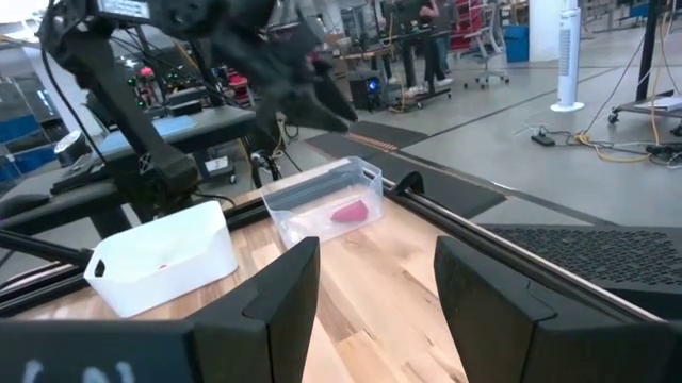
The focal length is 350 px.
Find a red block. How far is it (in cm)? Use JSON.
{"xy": [345, 213], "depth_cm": 57.5}
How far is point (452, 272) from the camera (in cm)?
9.0
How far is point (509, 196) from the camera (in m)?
2.268
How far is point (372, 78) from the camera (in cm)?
497.5
